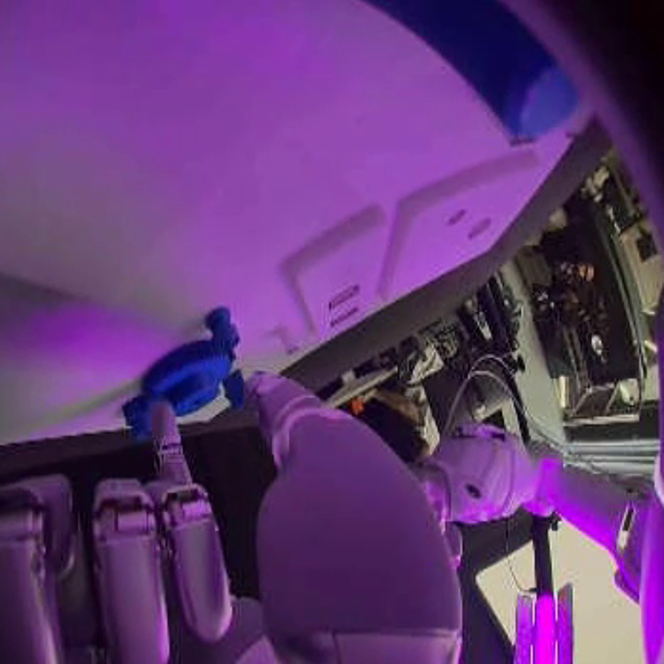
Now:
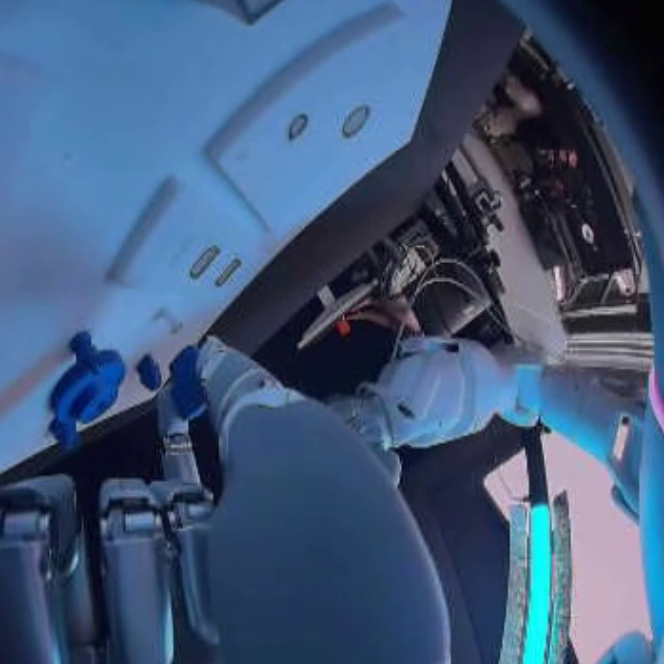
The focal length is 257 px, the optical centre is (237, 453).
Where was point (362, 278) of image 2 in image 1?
[383, 364]
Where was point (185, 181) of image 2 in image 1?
[385, 215]
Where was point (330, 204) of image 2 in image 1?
[420, 286]
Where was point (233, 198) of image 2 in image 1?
[390, 250]
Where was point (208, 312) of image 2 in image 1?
[298, 351]
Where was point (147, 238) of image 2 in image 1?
[340, 245]
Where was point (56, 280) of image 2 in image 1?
[264, 224]
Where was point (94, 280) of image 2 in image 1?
[278, 255]
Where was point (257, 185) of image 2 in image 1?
[409, 248]
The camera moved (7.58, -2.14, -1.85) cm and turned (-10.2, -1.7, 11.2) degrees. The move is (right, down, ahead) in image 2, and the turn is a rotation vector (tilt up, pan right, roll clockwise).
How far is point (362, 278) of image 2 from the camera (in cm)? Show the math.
Match in image 1: (383, 364)
Lens distortion: too large to triangulate
Depth ≈ 125.1 cm
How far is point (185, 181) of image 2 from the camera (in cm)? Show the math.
Match in image 1: (385, 215)
Lens distortion: too large to triangulate
Depth ≈ 8.9 cm
